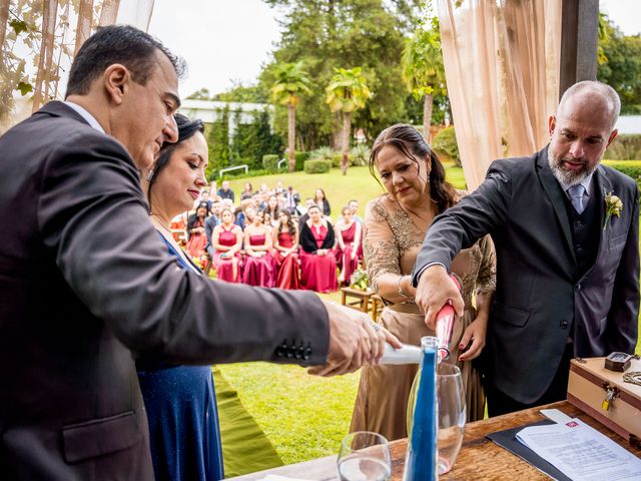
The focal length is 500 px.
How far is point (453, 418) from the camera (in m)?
1.09
